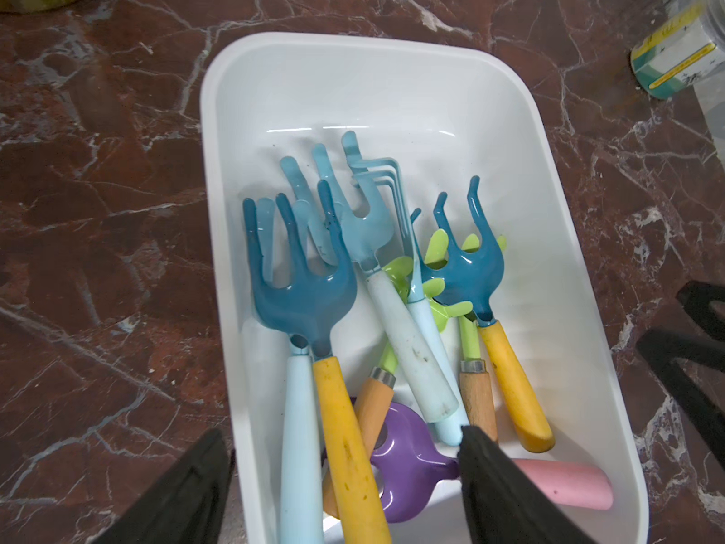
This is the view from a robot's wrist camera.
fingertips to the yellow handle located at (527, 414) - 0.213 m
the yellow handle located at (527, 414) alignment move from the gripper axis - right 0.146 m and down 0.116 m
